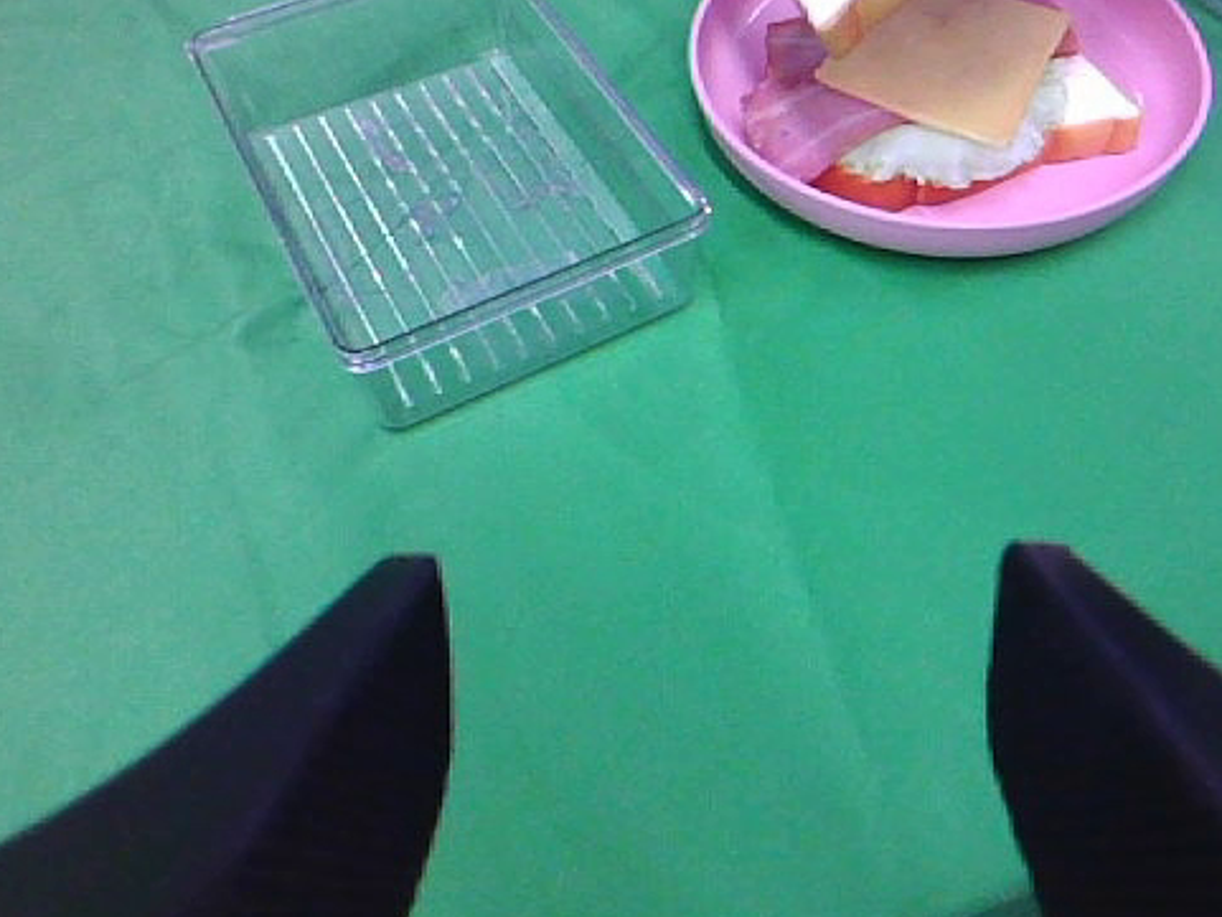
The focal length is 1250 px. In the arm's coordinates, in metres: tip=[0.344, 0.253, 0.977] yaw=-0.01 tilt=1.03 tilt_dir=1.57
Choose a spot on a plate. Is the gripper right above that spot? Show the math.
Plate: pixel (1124, 174)
Spot straight below the gripper: below the image
Gap right in the image ≈ 0.167 m
Gap up in the image ≈ 0.300 m
Image right, in the arm's axes = (cos(yaw), sin(yaw)) = (cos(-0.01), sin(-0.01)) = (1.000, -0.010)
Image up, in the arm's axes = (-sin(yaw), cos(yaw)) = (0.010, 1.000)
Move = gap right × image right + gap up × image up = 0.167 × (1.000, -0.010) + 0.300 × (0.010, 1.000) = (0.170, 0.298) m
Target = tip + move = (0.344, 0.253) + (0.170, 0.298) = (0.514, 0.551) m
Length of the move = √(0.170² + 0.298²) = 0.343 m
Lined up (within 0.02 m)? 0.343 ≥ 0.02, so no
